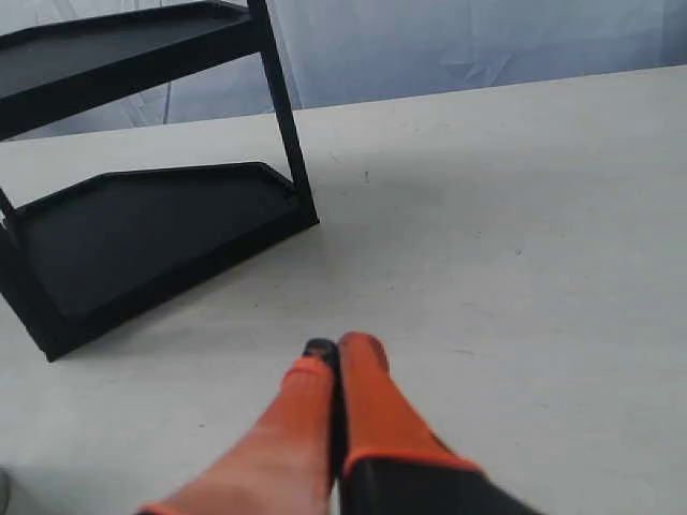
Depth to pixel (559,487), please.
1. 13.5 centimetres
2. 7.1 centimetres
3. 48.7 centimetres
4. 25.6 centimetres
4. 25.6 centimetres

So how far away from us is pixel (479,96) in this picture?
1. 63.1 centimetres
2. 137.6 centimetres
1. 63.1 centimetres

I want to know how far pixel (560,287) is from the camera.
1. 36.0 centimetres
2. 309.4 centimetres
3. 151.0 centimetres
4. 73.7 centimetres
1. 36.0 centimetres

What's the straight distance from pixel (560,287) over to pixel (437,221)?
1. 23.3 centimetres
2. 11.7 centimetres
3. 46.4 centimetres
2. 11.7 centimetres

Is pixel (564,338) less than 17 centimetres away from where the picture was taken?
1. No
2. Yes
1. No

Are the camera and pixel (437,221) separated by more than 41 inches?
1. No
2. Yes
1. No

